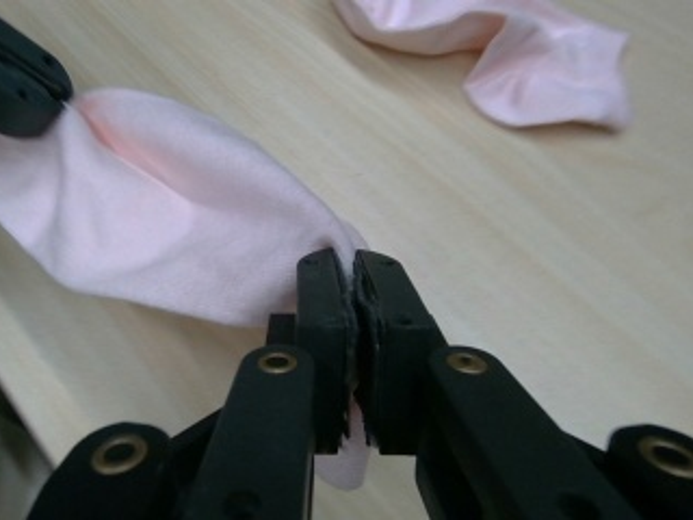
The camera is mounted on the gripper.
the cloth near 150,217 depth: 0.11 metres
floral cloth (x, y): Not found
